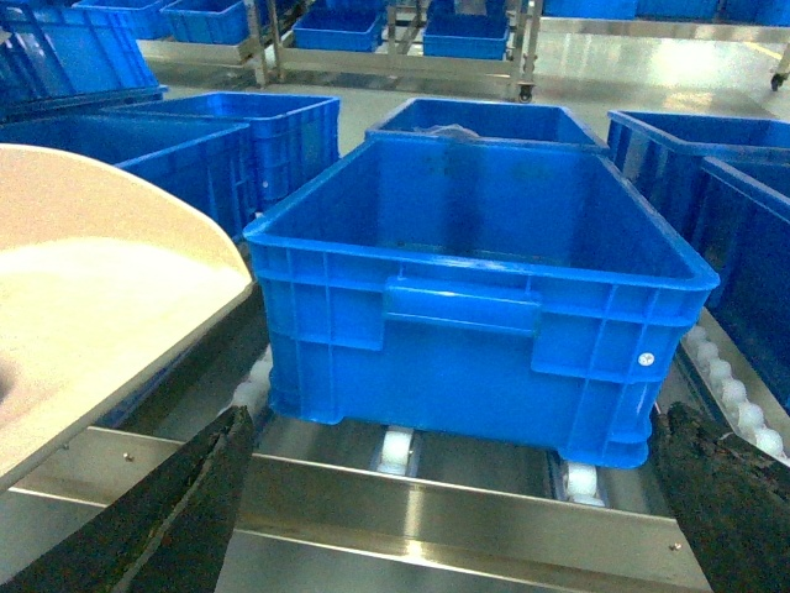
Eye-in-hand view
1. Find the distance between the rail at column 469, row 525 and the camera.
about 36 centimetres
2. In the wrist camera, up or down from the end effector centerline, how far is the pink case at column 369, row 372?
not in this picture
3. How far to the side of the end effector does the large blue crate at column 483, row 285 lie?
right: 4 centimetres
